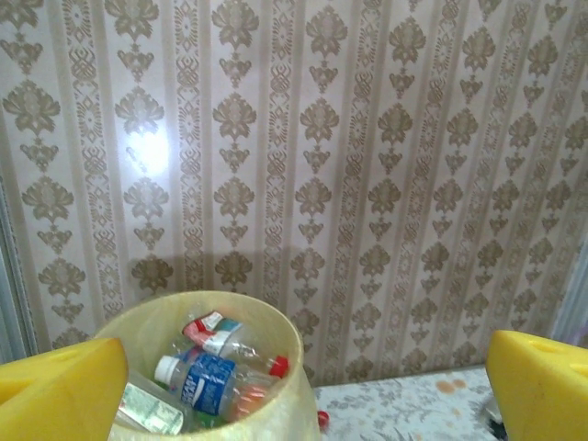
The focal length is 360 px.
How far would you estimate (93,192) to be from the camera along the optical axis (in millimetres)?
559

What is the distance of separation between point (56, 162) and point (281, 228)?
36.9 cm

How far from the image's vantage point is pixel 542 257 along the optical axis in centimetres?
83.6

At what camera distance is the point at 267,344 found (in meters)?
0.546

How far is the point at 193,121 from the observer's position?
55.8 cm

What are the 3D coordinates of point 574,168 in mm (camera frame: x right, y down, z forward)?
(601, -114, 766)

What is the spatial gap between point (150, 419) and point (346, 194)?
46.0cm

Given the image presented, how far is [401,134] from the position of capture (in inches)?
25.47

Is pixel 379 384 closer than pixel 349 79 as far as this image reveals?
No

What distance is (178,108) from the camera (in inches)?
21.51

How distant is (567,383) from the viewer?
66 mm

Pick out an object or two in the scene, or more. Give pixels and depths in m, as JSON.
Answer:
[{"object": "patterned wall", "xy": [367, 184], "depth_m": 0.665}]

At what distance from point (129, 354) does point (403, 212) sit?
533 mm

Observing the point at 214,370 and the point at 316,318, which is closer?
the point at 214,370

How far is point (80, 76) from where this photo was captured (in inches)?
19.76

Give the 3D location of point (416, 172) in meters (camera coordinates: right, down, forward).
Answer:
(0.228, -0.093, 0.680)

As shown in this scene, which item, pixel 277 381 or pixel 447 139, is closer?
pixel 277 381

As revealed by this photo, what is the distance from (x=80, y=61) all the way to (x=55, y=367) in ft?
1.813
